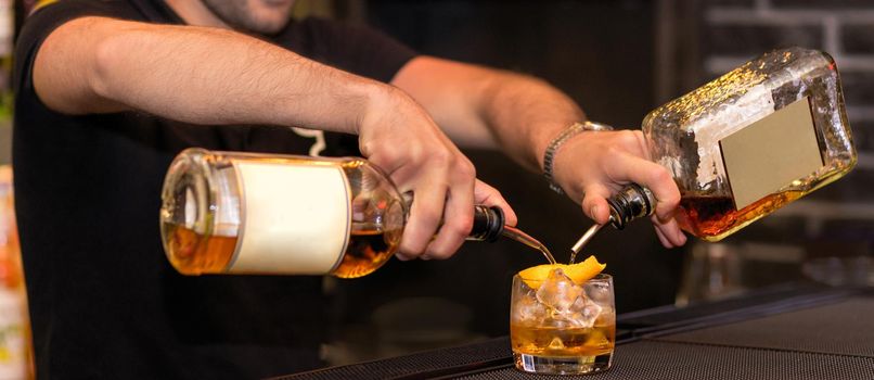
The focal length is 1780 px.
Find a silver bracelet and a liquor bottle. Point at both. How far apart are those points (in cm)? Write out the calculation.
Silver bracelet: pixel (561, 142), depth ≈ 168.4 cm
Liquor bottle: pixel (284, 216), depth ≈ 124.4 cm
Difference across the image ≈ 23.3 cm
Depth difference = 168.4 − 124.4 = 44.0 cm
Total distance = √(difference across the image² + depth difference²) = √(23.3² + 44.0²) = 49.8 cm
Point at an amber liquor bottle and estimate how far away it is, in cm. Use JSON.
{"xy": [750, 141], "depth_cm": 140.9}
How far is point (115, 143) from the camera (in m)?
1.772
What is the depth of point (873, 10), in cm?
249.9
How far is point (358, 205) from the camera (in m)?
1.307
